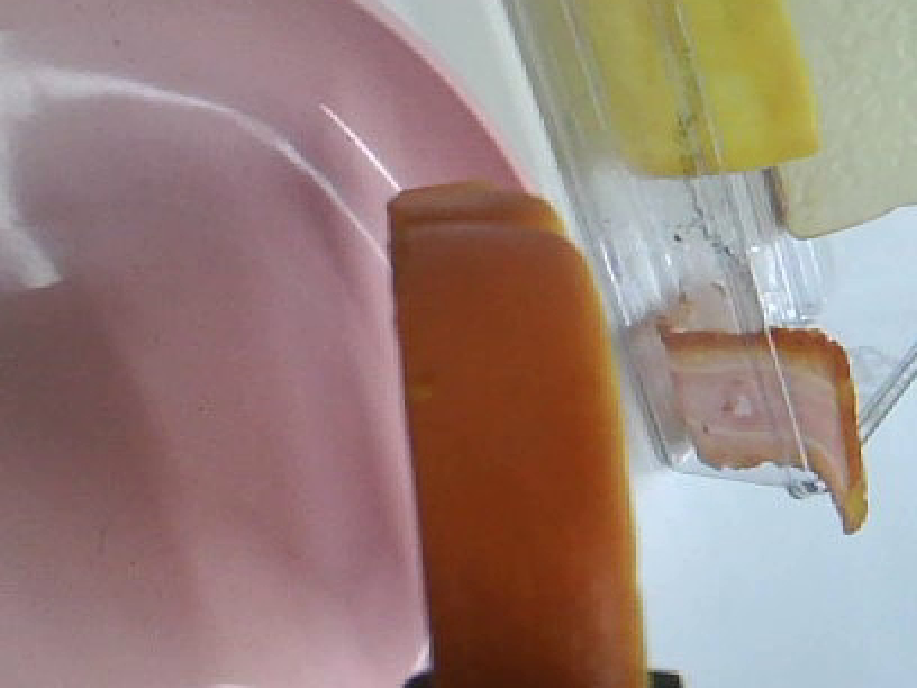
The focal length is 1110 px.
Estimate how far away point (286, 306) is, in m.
0.234
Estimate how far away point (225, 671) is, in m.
0.224
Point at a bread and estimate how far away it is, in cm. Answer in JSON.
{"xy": [511, 396], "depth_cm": 9.0}
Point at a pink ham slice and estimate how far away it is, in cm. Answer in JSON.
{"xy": [742, 412], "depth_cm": 31.3}
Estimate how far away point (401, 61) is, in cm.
22.5
